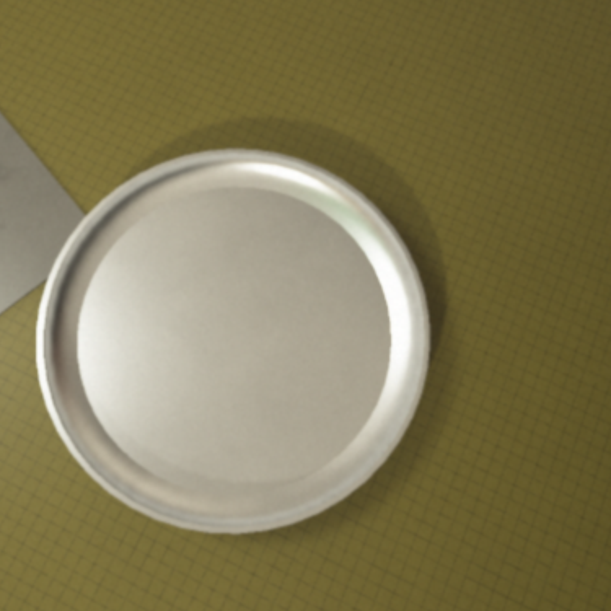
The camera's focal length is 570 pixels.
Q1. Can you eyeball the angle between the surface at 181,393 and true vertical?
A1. 90°.

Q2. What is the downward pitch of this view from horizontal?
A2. 75°.

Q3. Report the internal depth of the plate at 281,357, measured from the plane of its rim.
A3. 1.6 cm.

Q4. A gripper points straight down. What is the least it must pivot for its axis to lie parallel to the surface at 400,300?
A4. 59°.

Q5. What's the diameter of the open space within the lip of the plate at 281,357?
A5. 22.1 cm.

